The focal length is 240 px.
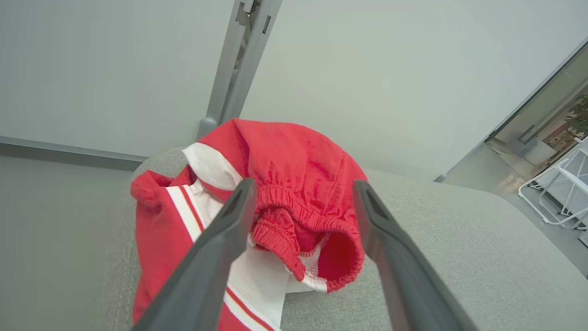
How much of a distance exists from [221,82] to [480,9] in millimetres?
626

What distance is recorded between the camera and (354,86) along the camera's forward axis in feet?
2.038

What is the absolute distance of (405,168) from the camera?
914 millimetres

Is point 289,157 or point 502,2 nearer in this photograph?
point 289,157

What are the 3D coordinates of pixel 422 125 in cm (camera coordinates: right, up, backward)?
(41.5, 12.8, -77.6)

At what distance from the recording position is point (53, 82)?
444 mm

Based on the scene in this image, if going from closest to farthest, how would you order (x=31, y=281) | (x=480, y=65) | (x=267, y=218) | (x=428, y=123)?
(x=267, y=218) → (x=31, y=281) → (x=480, y=65) → (x=428, y=123)

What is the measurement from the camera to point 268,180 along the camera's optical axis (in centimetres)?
16.2

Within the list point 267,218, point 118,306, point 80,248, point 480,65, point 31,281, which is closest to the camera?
point 267,218

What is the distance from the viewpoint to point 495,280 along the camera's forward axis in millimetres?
323

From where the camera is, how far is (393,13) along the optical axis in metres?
0.515

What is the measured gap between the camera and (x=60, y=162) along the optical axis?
540 mm

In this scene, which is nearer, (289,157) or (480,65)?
(289,157)

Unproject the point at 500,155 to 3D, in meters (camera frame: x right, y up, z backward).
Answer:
(2.564, 0.120, -2.940)

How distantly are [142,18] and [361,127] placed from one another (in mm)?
579

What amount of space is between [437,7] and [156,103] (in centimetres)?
65.7

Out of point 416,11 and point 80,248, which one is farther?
point 416,11

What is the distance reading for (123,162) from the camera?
61.1cm

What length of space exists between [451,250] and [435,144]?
2.027 ft

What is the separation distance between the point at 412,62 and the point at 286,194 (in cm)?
61.2

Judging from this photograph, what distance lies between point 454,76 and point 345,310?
28.30 inches

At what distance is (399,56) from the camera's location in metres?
0.591

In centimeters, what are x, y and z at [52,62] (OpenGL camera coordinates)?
(-43.9, 18.8, -42.1)
